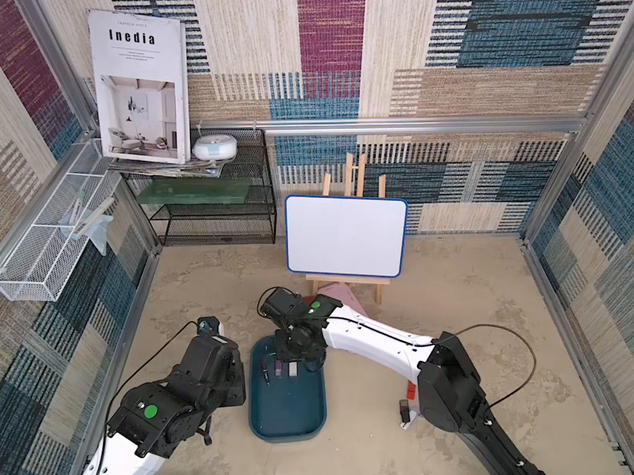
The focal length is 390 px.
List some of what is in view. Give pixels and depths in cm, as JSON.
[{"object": "white board blue frame", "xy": [374, 243], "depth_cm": 97.5}]
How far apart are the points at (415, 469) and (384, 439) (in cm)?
8.4
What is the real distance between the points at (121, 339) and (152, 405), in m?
0.702
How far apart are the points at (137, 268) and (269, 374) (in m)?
0.560
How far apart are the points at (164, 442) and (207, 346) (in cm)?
12.1
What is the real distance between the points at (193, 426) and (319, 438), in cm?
42.5
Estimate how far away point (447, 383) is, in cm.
58.7
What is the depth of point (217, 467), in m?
0.821
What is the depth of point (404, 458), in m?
0.834
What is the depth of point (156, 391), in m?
0.488
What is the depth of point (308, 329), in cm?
66.2
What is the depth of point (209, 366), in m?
0.525
